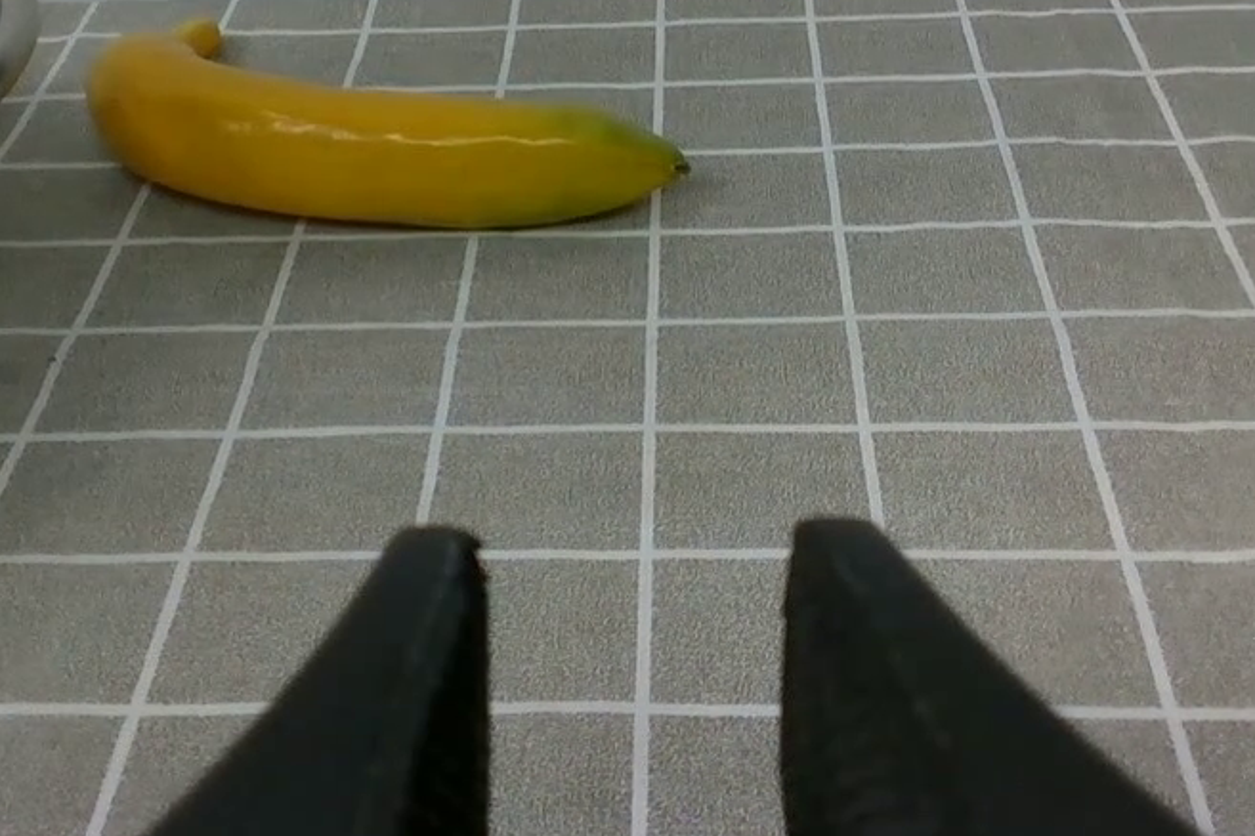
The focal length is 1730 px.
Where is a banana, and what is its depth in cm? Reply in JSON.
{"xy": [268, 144], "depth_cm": 45.5}
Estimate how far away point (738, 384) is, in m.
0.397
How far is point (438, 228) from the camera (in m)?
0.460
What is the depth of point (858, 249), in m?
0.443
